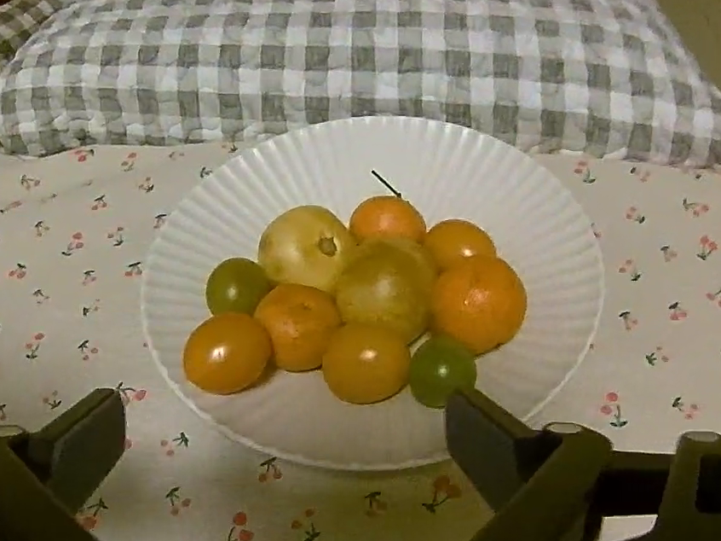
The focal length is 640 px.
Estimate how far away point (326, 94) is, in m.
0.397
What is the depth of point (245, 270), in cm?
28.1
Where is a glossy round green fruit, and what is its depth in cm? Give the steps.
Location: (443, 365)
Edge pixels: (410, 390), (468, 350)
Span in pixels = √((468 − 410)² + (390 − 350)²) = 70 px
Physical span ≈ 2.7 cm
Depth = focal length × physical span ÷ span in pixels = 640 × 2.7 ÷ 70 = 24.7 cm
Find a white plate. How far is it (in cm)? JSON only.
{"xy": [448, 169], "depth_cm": 33.1}
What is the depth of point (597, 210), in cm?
33.4
